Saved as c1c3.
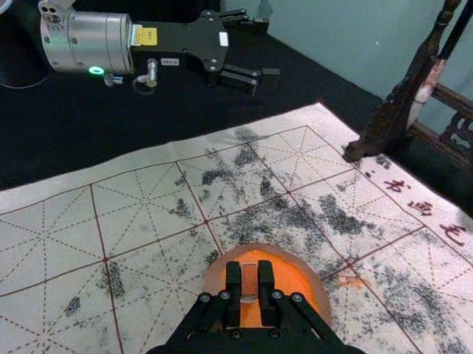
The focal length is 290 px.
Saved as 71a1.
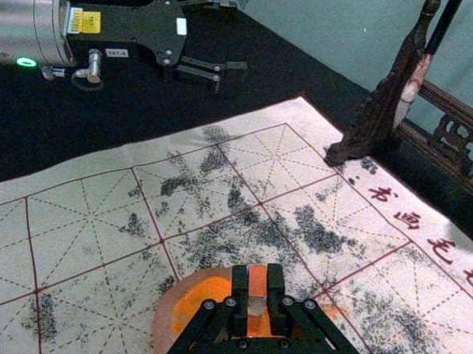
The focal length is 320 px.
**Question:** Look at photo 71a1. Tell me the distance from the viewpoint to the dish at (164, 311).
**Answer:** 0.222 m

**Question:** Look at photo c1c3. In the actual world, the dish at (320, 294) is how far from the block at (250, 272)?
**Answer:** 0.094 m

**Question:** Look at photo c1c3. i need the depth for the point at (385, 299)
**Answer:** 0.237 m

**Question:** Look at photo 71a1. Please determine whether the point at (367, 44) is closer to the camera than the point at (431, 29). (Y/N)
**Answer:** N

